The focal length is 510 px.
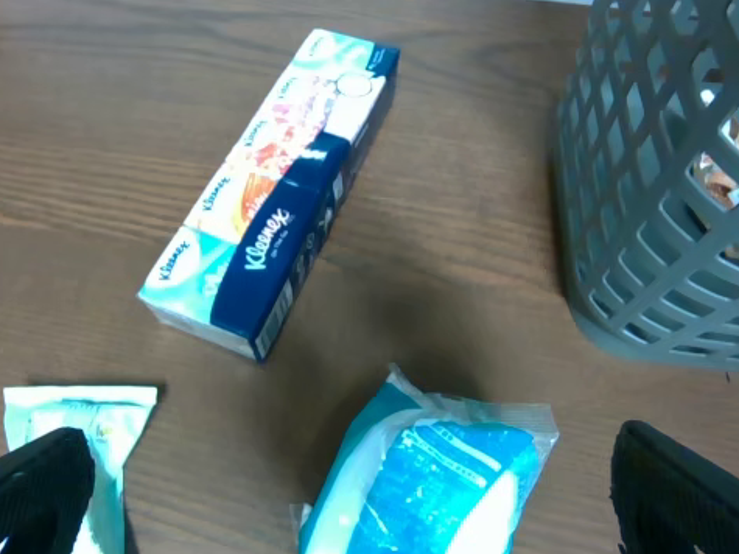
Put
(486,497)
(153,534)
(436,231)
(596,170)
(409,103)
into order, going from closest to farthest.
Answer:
(486,497) → (153,534) → (596,170) → (436,231) → (409,103)

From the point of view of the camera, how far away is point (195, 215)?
12.04 inches

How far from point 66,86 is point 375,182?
0.966 feet

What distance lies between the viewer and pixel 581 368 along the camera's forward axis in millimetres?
335

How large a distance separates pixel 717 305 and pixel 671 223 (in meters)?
0.05

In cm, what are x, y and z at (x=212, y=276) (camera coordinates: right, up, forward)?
(-9.2, 0.0, 28.8)

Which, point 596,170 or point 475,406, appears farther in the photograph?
point 596,170

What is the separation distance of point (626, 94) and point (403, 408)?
0.639ft

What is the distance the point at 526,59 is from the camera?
48.3cm

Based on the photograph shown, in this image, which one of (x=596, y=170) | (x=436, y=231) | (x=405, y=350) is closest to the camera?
(x=596, y=170)

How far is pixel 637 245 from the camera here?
249 millimetres

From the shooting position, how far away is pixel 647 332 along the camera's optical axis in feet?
0.97

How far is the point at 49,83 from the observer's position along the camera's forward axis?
0.43 metres

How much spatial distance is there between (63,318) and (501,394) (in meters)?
0.29

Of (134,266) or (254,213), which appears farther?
(134,266)

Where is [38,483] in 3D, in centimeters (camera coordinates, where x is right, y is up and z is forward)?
(-4.8, -3.0, 6.8)

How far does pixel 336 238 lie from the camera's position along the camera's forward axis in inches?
14.57

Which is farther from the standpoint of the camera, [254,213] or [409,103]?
[409,103]

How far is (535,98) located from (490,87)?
1.59 inches

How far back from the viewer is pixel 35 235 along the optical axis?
35.3cm

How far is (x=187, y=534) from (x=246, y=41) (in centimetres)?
42.0

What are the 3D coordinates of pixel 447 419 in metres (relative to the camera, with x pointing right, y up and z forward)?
(0.037, -0.068, 0.244)

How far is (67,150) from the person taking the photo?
1.294 ft
